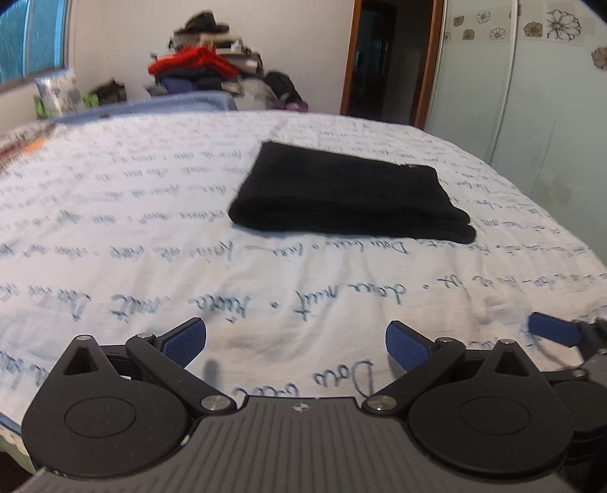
Does pixel (471, 91) lie beyond 24 inches of the camera? -> yes
Does pixel (313, 197) lie beyond 20 inches of the camera? -> no
Does pixel (291, 87) lie beyond 50 inches of the camera? -> yes
Does pixel (128, 207) lie beyond 5 inches of the camera? -> yes
Does pixel (272, 366) lie beyond 3 inches of the camera? -> yes
Does pixel (255, 33) lie beyond 50 inches of the camera? -> yes
How far back from the lens is pixel (489, 53)? Answer in inches. No need to be exact. Leave out the unit. -> 34
How far off is pixel (471, 91) from pixel (128, 207)? Answer in inches. No need to be exact. Leave out the unit. -> 62
